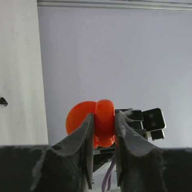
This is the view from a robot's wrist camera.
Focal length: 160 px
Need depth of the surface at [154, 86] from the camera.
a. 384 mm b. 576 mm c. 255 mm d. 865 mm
d
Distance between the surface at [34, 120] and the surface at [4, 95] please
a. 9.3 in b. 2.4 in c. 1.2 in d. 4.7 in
a
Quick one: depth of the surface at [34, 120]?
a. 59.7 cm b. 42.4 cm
a
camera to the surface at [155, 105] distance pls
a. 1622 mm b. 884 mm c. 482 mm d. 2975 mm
b
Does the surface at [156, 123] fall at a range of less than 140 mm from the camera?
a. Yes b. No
b
